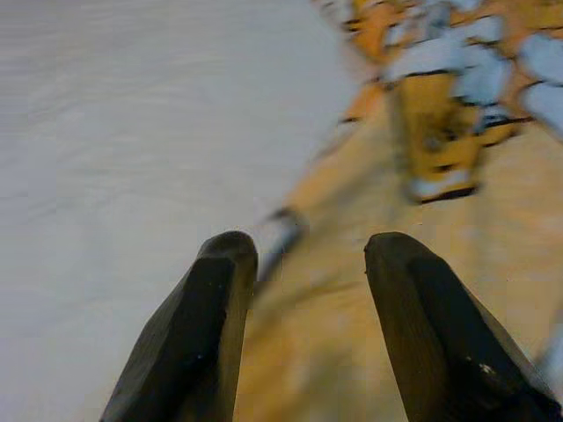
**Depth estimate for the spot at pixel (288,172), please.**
30.6 centimeters

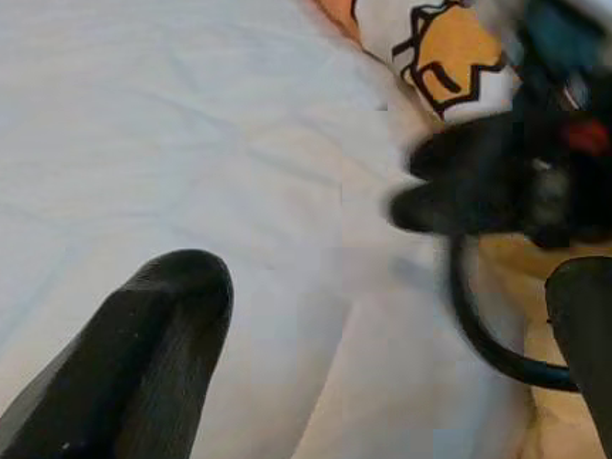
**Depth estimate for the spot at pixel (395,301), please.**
25.5 centimeters

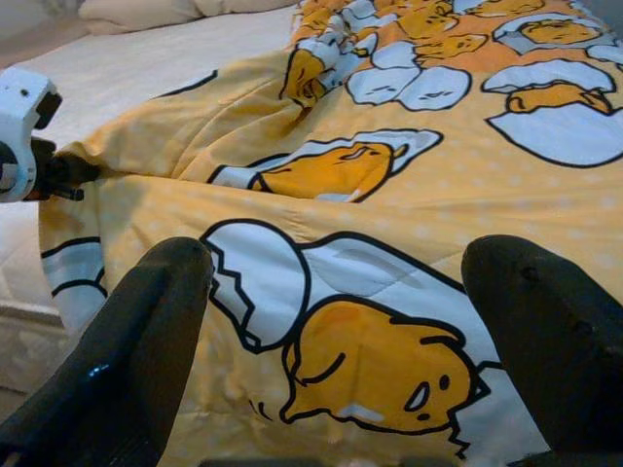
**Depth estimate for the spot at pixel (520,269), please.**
7.9 centimeters

